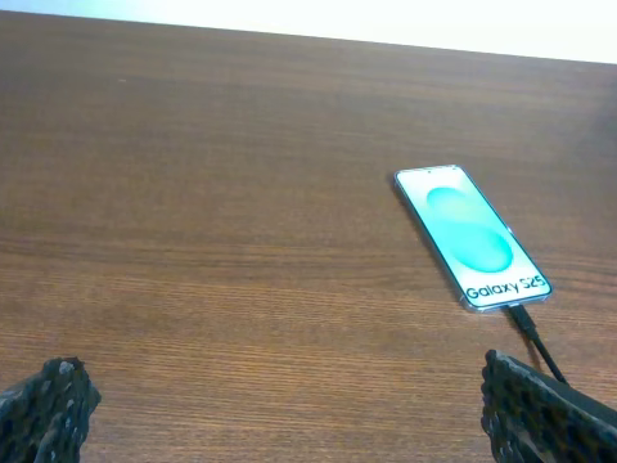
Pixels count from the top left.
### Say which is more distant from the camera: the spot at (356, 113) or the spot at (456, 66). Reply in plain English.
The farther one is the spot at (456, 66).

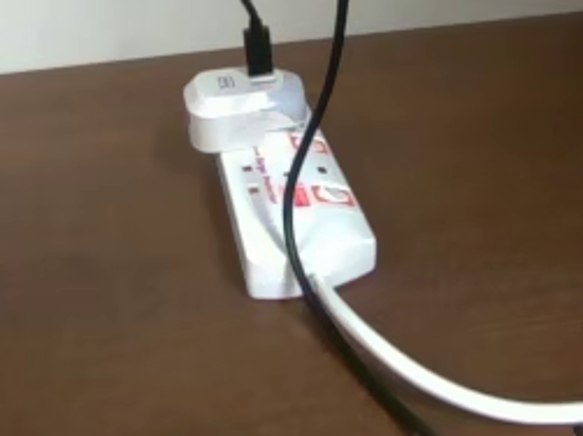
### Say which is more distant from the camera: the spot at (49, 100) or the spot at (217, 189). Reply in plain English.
The farther one is the spot at (49, 100).

